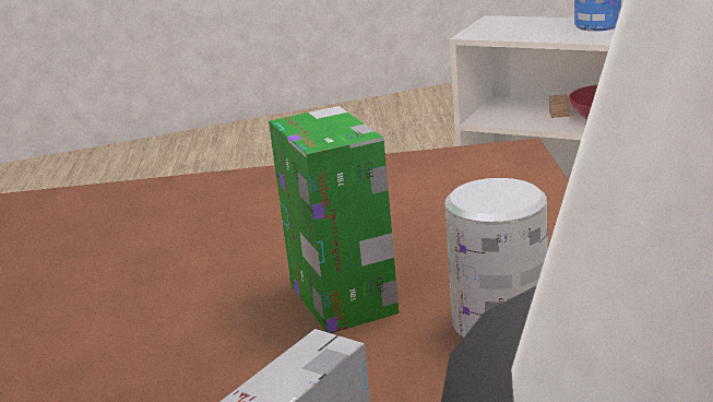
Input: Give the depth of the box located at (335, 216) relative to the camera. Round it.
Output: 28 in
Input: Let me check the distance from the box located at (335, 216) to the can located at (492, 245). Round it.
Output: 5 in
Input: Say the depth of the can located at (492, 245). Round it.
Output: 27 in
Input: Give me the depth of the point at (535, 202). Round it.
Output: 27 in
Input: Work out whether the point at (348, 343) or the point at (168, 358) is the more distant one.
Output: the point at (168, 358)
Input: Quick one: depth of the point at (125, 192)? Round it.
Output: 42 in
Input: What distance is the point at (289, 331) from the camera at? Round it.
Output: 30 in
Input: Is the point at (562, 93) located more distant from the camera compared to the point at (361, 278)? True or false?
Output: true
